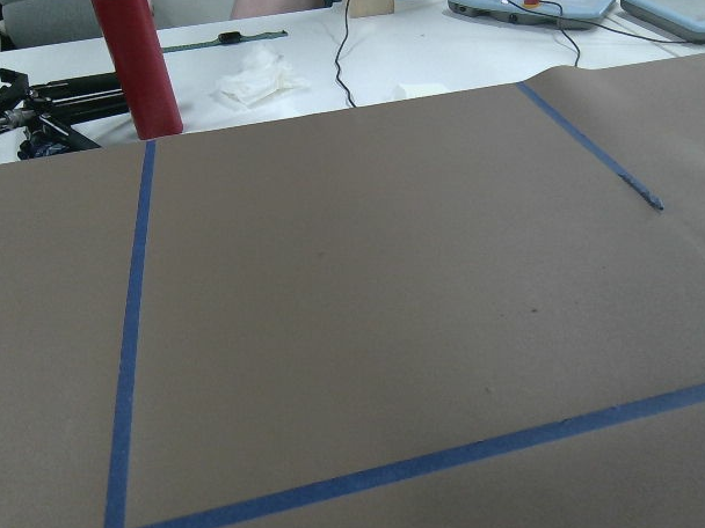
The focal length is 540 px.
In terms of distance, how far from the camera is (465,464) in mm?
278

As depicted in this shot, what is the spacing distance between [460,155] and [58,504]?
0.399 m

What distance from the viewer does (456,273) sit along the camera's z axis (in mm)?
381

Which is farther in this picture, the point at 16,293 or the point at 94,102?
the point at 94,102

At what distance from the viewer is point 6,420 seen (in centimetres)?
31.7

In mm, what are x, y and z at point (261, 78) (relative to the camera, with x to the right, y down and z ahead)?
(-144, -294, 853)

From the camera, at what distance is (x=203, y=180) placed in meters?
0.492

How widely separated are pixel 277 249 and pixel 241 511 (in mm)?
199

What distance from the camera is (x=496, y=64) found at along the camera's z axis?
87.5cm

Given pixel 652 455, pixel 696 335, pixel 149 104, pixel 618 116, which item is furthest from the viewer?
pixel 149 104

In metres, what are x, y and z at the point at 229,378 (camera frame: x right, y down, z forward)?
(-0.075, 0.070, 0.329)

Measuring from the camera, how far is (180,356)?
343 mm

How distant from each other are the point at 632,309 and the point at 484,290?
0.305 ft

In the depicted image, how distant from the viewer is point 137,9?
2.092ft

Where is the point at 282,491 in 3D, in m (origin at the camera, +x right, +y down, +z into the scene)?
(-0.036, 0.116, 0.274)

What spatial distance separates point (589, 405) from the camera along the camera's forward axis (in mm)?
298

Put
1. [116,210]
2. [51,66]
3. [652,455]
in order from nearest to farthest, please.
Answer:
[652,455] → [116,210] → [51,66]

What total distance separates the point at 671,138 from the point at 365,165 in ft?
0.912

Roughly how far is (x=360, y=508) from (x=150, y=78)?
612 mm

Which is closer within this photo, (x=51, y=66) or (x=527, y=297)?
(x=527, y=297)

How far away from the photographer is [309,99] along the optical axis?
0.826 m

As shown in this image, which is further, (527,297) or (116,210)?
(116,210)

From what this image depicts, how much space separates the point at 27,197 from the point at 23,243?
73 millimetres
